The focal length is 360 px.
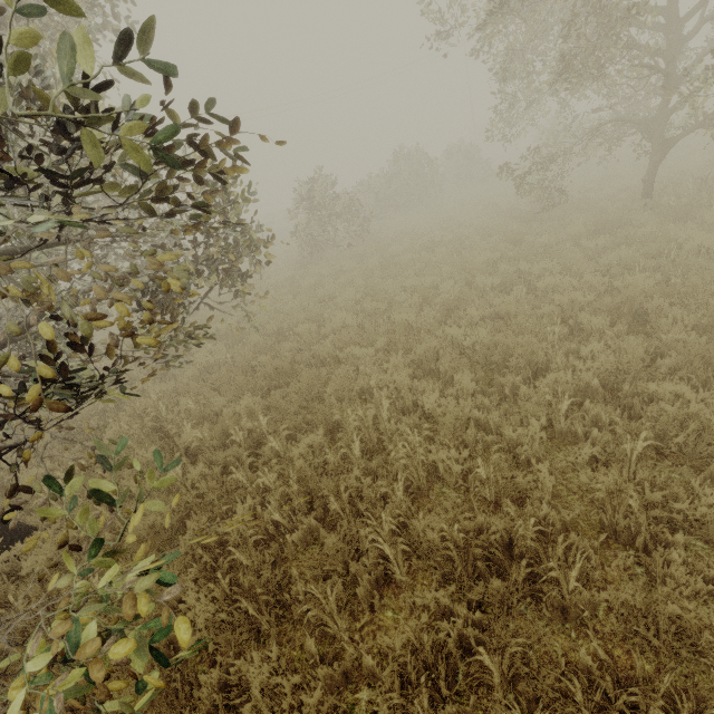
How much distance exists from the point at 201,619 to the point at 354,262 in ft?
38.4

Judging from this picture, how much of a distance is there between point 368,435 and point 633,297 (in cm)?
482

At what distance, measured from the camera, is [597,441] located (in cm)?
404

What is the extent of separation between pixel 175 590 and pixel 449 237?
13.1m

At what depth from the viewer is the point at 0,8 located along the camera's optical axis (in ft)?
8.14

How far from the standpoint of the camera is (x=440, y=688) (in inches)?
95.0

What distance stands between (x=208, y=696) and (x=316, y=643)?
919 mm

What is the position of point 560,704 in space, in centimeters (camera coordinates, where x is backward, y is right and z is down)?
(-250, 143, 243)

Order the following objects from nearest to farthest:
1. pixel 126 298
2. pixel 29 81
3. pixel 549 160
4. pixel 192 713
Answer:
pixel 126 298
pixel 192 713
pixel 29 81
pixel 549 160

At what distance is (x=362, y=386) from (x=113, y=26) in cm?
832

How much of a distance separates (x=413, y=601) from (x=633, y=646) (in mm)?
1660

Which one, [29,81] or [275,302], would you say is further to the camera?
[275,302]

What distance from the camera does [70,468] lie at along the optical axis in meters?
2.16

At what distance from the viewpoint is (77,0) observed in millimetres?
5805

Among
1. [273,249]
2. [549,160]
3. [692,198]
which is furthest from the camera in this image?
[273,249]

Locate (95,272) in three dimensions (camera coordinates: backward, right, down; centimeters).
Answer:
(-229, -168, -54)

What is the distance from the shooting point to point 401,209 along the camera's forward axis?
21266mm

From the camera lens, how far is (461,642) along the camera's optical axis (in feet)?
9.57

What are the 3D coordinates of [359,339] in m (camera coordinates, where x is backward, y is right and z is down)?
(-7.61, 0.06, -0.37)

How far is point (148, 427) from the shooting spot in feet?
21.2

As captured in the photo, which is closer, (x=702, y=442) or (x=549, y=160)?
(x=702, y=442)

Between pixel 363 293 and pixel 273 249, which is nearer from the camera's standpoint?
pixel 363 293

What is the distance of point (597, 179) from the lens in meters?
14.9
